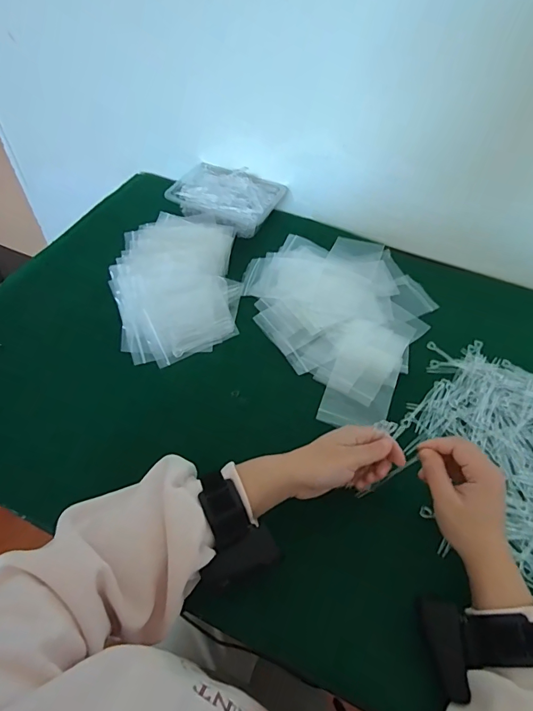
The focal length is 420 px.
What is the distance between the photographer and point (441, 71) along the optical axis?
2.705ft

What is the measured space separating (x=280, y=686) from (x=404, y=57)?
1084 mm

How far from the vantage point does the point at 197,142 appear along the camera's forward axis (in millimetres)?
1050

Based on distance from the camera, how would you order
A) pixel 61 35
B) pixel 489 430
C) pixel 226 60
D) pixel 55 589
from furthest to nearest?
1. pixel 226 60
2. pixel 61 35
3. pixel 489 430
4. pixel 55 589

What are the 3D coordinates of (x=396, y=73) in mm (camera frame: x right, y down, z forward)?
(262, -572, 853)

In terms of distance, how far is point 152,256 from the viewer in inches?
23.50

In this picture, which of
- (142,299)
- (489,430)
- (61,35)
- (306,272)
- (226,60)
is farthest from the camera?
(226,60)

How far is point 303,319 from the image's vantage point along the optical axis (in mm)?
599

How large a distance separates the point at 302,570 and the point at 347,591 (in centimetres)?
6.6

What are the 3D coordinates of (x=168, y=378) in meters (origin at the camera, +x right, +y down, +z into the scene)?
(-0.129, 0.030, 0.552)

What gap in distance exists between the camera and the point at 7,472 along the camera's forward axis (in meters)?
0.491

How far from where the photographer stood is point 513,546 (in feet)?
1.411

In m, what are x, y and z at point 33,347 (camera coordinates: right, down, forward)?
(-0.301, -0.010, 0.544)

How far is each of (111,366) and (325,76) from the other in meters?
0.749

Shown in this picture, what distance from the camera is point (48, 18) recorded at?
2.528ft

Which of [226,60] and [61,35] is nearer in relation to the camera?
[61,35]

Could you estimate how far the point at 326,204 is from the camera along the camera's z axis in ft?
3.399

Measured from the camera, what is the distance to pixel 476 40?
2.538 ft

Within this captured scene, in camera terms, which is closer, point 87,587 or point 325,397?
point 87,587

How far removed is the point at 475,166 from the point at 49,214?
0.980m

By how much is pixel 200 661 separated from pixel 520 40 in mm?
1098

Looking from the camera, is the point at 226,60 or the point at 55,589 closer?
the point at 55,589

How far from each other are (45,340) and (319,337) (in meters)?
0.364
